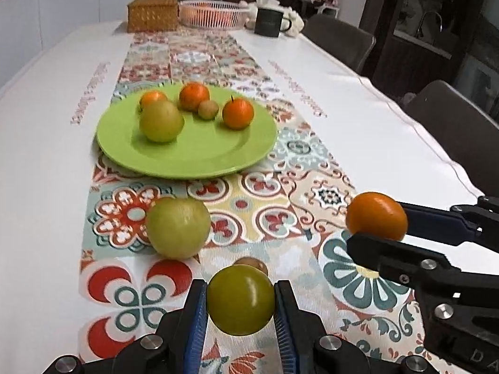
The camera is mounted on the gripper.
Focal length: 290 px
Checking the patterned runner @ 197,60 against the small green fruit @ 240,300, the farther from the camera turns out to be the patterned runner.
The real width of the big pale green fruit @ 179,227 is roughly 48 mm.
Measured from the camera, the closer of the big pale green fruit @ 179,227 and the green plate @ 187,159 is the big pale green fruit.
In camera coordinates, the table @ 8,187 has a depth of 248 mm.
